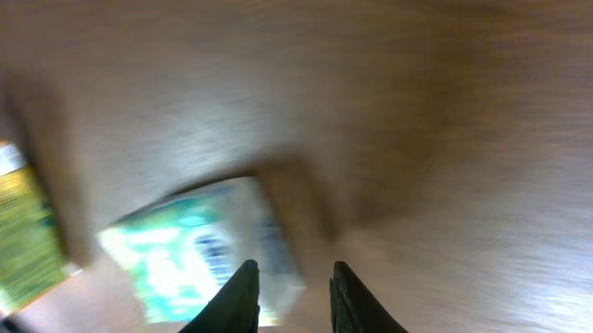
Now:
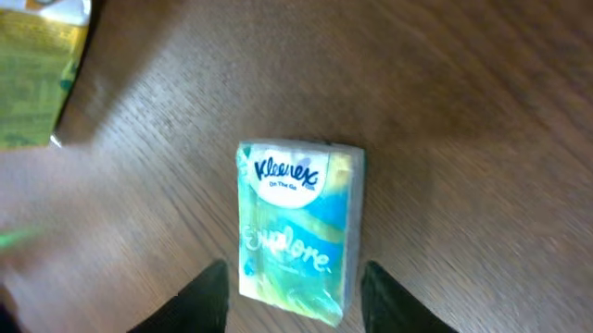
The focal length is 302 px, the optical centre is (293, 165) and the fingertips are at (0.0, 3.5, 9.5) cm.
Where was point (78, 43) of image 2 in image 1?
[29, 182]
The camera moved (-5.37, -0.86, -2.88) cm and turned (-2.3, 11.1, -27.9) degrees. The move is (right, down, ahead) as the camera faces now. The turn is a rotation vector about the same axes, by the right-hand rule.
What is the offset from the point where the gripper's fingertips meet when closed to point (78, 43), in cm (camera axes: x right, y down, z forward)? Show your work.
In image 1: (29, 182)
Lens distortion: small
Corrected for the turn = (29, 182) rotated by (2.3, -11.1, 27.9) degrees = (-64, 2)
Parallax in x = -64 - 78 = -142 px
Pixels from centre = -64 - 293 = -357 px
Depth = (focal length * move right - pixels from centre * move ahead) / parallax = (302 * (-5.37) - (-357) * (-2.88)) / (-142) = (-1621.74 - 1028.16) / (-142) = -2649.9 / (-142) = 18.7 cm
Right of the camera: about -13.5 cm
Down from the camera: about -7.7 cm
From the fingertips = (right, down, depth) - fingertips = (-13.5, -7.7, 18.7) - (0.0, 3.5, 9.5) = (-13.5, -11.2, 9.2) cm
Between the fingers? no
